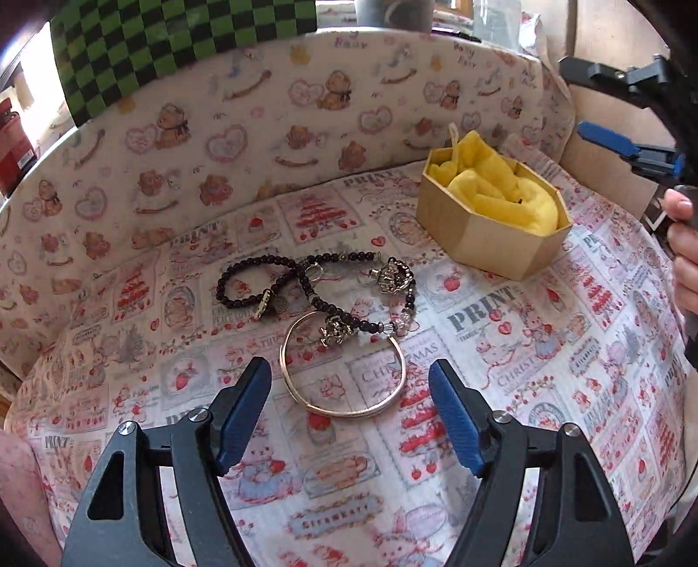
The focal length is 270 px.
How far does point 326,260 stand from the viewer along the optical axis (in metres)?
0.174

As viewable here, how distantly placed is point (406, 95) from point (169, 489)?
34.0 cm

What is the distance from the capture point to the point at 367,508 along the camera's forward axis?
0.091m

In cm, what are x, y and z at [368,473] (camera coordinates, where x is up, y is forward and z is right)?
(-8.3, 10.2, 1.0)

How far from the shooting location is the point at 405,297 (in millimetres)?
158

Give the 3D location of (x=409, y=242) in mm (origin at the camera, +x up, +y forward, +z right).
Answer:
(35, 183, 44)

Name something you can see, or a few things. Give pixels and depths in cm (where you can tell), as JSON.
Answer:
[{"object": "gold bangle", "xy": [345, 371]}, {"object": "gold octagonal box", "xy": [480, 236], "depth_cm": 14.6}]

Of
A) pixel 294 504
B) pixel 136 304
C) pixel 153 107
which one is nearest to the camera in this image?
pixel 294 504

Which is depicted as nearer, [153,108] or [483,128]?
[153,108]

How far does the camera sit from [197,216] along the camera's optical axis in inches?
8.17

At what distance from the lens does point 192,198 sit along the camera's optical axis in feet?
0.630

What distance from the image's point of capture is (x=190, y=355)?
5.44 inches

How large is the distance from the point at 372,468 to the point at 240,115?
239 millimetres

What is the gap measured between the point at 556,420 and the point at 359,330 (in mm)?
129

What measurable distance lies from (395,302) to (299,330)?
0.058 m

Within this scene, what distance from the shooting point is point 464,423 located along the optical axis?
0.076 m

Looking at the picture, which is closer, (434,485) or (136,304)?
(434,485)

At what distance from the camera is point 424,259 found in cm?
17.3
